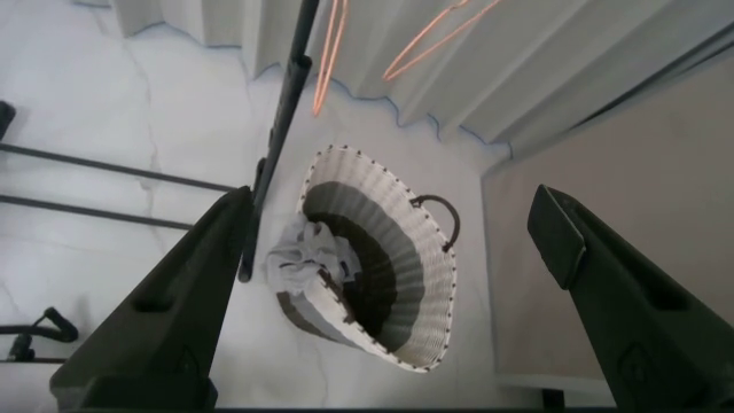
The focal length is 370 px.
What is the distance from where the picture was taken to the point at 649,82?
1.185 metres

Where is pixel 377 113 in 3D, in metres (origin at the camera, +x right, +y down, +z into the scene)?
(0.062, -0.377, 1.495)

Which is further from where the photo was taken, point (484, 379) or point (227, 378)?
point (484, 379)

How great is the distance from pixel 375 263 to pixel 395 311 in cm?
18.2

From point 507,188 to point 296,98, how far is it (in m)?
1.082

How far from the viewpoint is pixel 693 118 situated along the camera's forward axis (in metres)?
0.927

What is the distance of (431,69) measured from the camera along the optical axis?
49.69 inches

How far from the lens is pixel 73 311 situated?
0.951 m

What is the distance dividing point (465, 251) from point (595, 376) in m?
0.575

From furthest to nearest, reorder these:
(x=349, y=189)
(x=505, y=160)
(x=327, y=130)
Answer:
(x=505, y=160) > (x=327, y=130) > (x=349, y=189)

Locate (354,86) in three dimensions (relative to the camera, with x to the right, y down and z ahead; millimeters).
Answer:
(-28, -454, 1403)

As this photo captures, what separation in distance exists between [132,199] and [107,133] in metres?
0.225

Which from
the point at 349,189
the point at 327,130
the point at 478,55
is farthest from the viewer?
the point at 327,130

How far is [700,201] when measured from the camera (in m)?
0.875

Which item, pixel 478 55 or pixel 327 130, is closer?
pixel 478 55

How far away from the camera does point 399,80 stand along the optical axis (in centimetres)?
139.3

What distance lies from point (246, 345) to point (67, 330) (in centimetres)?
43.7

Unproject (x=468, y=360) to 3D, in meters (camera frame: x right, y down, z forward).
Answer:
(0.368, 0.535, 1.284)

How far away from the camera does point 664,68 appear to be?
1129 millimetres

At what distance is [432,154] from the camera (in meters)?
1.535

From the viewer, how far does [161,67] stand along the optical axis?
4.067ft

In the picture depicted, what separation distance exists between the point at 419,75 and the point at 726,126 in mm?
844
